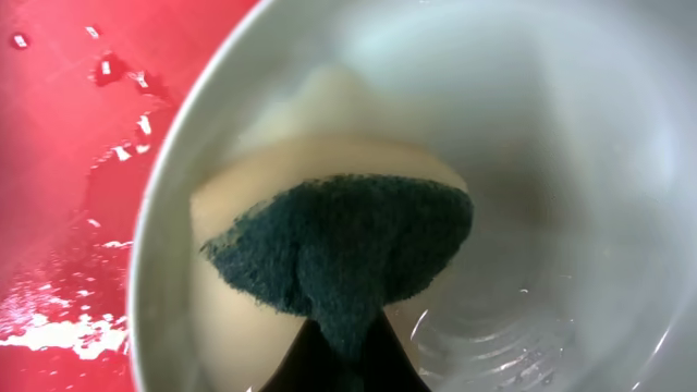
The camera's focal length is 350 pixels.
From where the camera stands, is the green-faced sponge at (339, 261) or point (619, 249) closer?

the green-faced sponge at (339, 261)

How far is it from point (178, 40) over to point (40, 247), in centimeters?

~5.7 cm

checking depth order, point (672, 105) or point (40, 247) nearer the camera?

point (40, 247)

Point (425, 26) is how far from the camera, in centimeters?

~8.3 cm

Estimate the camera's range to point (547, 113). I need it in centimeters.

~9.6 cm

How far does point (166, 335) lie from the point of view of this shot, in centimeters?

~8.7 cm

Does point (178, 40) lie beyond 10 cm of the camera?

no

